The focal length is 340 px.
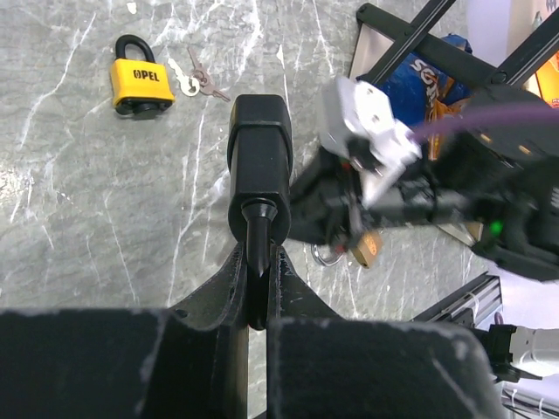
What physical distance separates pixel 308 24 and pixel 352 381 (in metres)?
0.502

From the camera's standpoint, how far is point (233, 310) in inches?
3.15

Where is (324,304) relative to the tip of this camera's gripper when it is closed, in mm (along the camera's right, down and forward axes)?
(17, 5, -65)

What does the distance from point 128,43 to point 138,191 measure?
0.130m

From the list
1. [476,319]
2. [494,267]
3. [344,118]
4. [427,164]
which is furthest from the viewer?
[494,267]

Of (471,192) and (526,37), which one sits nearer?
(471,192)

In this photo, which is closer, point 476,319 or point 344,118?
point 344,118

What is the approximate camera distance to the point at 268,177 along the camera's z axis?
124 mm

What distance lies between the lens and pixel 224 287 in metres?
0.096

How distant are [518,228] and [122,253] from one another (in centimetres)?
31.7

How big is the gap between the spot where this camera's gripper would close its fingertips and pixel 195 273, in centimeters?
21.1

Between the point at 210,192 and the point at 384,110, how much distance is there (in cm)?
20.4

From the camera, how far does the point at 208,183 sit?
0.354 meters

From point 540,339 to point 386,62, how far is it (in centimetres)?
46.8

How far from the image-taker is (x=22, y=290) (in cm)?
25.2

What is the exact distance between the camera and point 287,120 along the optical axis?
0.143 meters

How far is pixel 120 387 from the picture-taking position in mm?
31

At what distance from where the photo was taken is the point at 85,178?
0.922ft

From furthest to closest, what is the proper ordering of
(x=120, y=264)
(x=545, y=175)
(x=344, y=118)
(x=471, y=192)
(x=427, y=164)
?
(x=120, y=264) → (x=427, y=164) → (x=471, y=192) → (x=545, y=175) → (x=344, y=118)

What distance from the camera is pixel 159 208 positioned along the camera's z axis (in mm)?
320

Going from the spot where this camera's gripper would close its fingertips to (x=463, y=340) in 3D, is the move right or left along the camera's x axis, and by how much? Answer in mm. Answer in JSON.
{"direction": "right", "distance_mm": 25}

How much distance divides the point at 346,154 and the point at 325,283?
0.946 ft

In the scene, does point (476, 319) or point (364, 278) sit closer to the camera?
point (364, 278)

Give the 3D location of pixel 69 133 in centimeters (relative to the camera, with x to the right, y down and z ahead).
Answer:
(-16.9, -6.4, 27.5)

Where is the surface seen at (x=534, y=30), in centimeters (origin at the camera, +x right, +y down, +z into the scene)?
(23.3, -16.6, 30.9)

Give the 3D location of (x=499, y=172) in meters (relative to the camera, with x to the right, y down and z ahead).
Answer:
(0.137, -0.024, 0.210)

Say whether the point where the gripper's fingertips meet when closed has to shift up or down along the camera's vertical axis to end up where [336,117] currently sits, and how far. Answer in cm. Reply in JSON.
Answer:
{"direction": "up", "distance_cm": 7.2}
